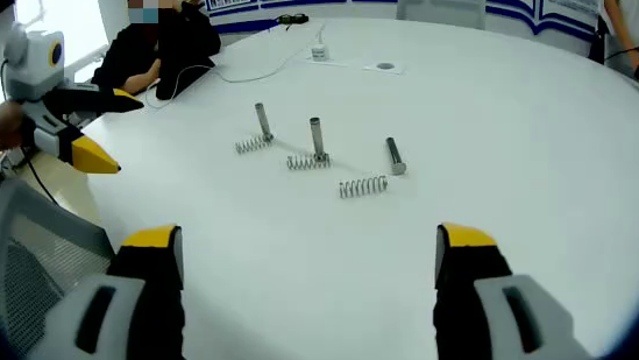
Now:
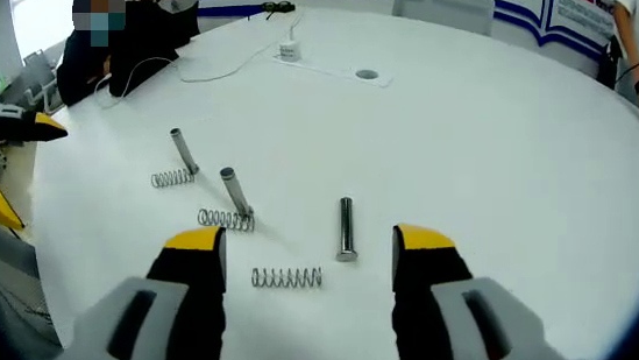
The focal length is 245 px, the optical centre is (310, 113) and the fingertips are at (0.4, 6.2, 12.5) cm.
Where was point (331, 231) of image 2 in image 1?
[384, 157]
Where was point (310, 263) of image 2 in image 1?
[376, 175]
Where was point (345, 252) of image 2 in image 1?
[397, 164]
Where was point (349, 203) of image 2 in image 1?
[392, 141]
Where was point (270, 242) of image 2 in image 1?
[343, 171]
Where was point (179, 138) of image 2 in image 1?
[261, 110]
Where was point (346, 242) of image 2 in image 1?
[396, 160]
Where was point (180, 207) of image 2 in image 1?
[266, 161]
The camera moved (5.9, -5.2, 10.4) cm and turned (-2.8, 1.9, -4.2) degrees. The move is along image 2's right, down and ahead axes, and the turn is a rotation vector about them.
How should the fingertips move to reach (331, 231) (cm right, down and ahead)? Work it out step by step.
Match in image 1: (384, 157)
Lens distortion: small
With the camera's turn undone = (384, 157) rotated by (2.8, -1.9, 4.2) degrees = (372, 149)
Parallax in y = 149 - 231 = -82 px
Pixels from centre = 149 - 113 = 36 px
Depth = (focal length · move down - pixels from centre · move ahead) / parallax = (245 · (-5.2) - 36 · 10.4) / (-82) = (-1274 - 374.4) / (-82) = -1648.4 / (-82) = 20.1 cm
Right of the camera ≈ 1.8 cm
Down from the camera ≈ 10.6 cm
From the fingertips = (right, down, depth) - fingertips = (1.8, 10.6, 20.1) - (0.4, 6.2, 12.5) = (1.4, 4.4, 7.6) cm
Between the fingers? no
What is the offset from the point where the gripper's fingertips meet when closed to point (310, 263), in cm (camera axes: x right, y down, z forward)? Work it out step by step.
Match in image 1: (376, 175)
Lens distortion: too large to triangulate
Depth ≈ 16.6 cm
Right of the camera ≈ 0.0 cm
Down from the camera ≈ 11.8 cm
From the fingertips = (right, down, depth) - fingertips = (0.0, 11.8, 16.6) - (0.4, 6.2, 12.5) = (-0.4, 5.6, 4.1) cm
Between the fingers? no
